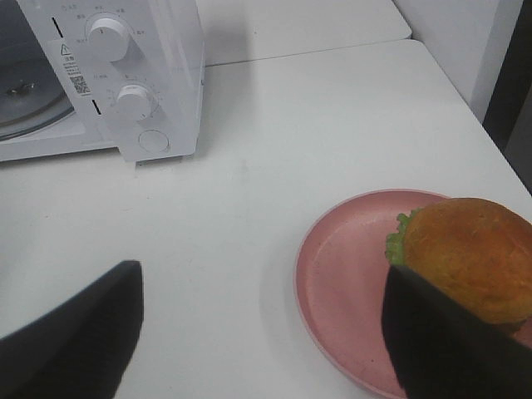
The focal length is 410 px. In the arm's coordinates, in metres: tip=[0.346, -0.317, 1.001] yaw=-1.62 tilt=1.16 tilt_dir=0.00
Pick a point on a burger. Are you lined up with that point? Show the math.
Burger: at (474, 253)
Where the gripper would land if it went straight down: below the picture
Error right in the picture ≈ 0.124 m
Error up in the picture ≈ 0.095 m
Picture right, in the arm's axes = (cos(yaw), sin(yaw)) = (cos(-1.62), sin(-1.62)) = (-0.049, -0.999)
Picture up, in the arm's axes = (-sin(yaw), cos(yaw)) = (0.999, -0.049)
Move = error right * picture right + error up * picture up = 0.124 * (-0.049, -0.999) + 0.095 * (0.999, -0.049) = (0.089, -0.129) m
Target = tip + move = (0.346, -0.317) + (0.089, -0.129) = (0.435, -0.446) m
Length of the move = sqrt(0.089^2 + (-0.129)^2) = 0.157 m
Lined up (within 0.02 m)? 0.157 >= 0.02, so no
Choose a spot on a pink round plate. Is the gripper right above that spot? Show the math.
Pink round plate: at (349, 275)
Where the gripper would land if it went straight down: below the picture
Error right in the picture ≈ 0.058 m
Error up in the picture ≈ 0.151 m
Picture right, in the arm's axes = (cos(yaw), sin(yaw)) = (cos(-1.62), sin(-1.62)) = (-0.049, -0.999)
Picture up, in the arm's axes = (-sin(yaw), cos(yaw)) = (0.999, -0.049)
Move = error right * picture right + error up * picture up = 0.058 * (-0.049, -0.999) + 0.151 * (0.999, -0.049) = (0.148, -0.065) m
Target = tip + move = (0.346, -0.317) + (0.148, -0.065) = (0.494, -0.382) m
Length of the move = sqrt(0.148^2 + (-0.065)^2) = 0.162 m
Lined up (within 0.02 m)? 0.162 >= 0.02, so no
